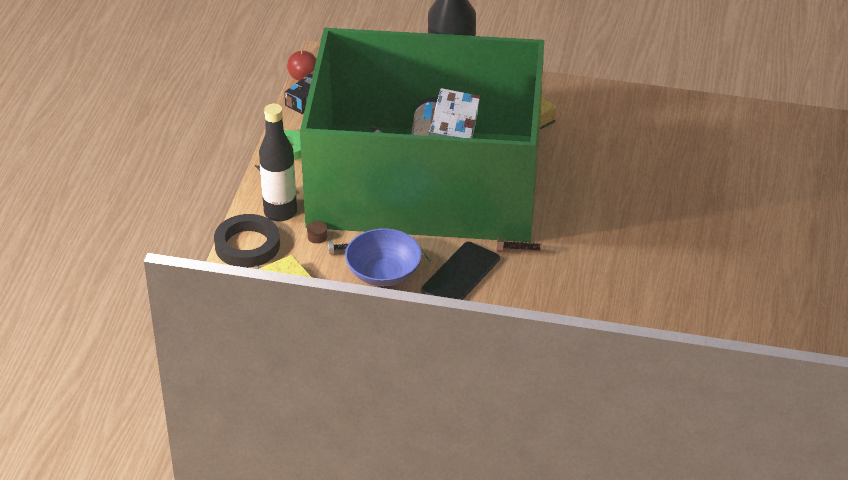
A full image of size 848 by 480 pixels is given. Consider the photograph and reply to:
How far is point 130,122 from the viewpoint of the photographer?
455.5cm

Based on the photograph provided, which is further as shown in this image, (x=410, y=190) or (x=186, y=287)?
(x=410, y=190)

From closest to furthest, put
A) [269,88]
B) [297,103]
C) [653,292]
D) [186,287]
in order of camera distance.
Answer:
[186,287]
[653,292]
[297,103]
[269,88]

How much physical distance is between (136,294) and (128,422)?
377 millimetres

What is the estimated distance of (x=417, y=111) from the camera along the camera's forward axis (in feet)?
11.115

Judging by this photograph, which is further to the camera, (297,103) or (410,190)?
(297,103)

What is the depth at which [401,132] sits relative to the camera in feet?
11.536

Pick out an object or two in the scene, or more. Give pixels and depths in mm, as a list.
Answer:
- bottle [277,168]: 3254 mm
- phone [461,272]: 3226 mm

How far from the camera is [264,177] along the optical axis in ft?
10.758

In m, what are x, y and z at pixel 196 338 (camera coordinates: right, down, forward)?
(-0.369, 0.160, 3.038)

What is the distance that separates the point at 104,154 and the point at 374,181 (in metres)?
1.409

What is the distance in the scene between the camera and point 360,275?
317.2cm

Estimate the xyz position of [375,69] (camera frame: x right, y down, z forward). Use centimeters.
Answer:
(-8.9, -31.3, 343.7)

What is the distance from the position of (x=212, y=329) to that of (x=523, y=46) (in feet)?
2.618

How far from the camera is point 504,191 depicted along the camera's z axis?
3.221 metres

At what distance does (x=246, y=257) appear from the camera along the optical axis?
10.603ft

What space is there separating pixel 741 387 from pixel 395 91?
3.146 ft

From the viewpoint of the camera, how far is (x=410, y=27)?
15.885ft
